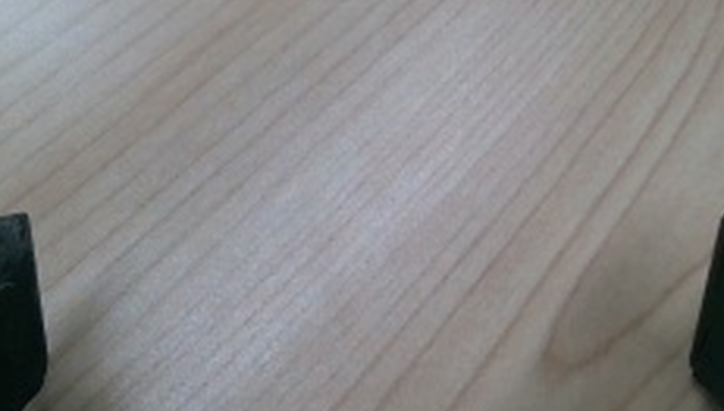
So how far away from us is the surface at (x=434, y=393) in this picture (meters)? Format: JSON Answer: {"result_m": 0.096}
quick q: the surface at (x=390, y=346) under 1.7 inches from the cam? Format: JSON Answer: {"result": false}
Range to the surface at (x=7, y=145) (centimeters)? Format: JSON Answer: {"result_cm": 11.1}
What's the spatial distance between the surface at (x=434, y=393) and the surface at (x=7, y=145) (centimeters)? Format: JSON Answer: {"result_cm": 8.1}
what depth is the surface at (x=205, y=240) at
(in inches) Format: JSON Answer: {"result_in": 4.1}
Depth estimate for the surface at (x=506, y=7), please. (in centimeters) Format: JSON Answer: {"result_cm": 12.9}
